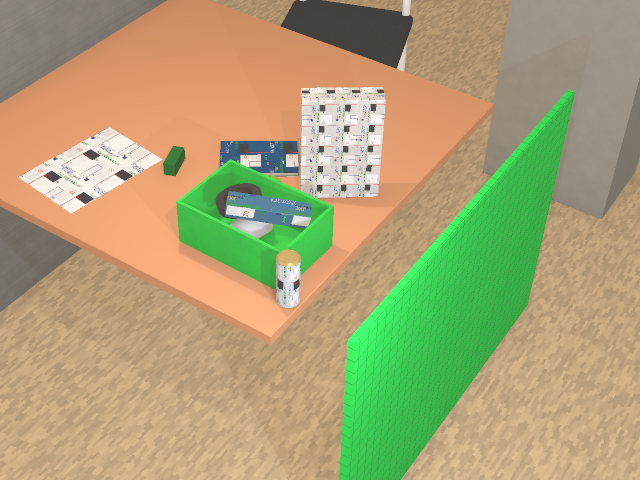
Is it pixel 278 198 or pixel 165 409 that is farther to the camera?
pixel 165 409

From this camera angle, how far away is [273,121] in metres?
2.844

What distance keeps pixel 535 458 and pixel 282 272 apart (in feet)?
3.462

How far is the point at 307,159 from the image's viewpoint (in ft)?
8.273

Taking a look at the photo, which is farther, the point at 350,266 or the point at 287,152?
the point at 350,266

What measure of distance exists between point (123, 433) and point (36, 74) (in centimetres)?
103.4

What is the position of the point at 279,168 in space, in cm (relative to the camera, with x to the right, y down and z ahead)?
(-10.3, -18.2, 267.0)

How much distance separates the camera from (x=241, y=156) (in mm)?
2704

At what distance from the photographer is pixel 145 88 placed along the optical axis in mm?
2948

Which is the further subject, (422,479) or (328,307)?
(328,307)

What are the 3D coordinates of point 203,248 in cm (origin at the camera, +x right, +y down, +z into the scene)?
(-27.0, 2.0, 242.8)

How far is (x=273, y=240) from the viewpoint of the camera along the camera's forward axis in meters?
2.475

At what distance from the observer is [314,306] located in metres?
3.277

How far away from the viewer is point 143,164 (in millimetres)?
2686

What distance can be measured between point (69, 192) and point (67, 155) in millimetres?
154

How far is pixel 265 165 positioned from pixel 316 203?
0.317m

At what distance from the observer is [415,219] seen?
141.98 inches

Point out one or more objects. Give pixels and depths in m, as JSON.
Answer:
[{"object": "book", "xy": [263, 156], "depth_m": 2.706}, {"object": "can", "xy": [288, 278], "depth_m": 2.246}]
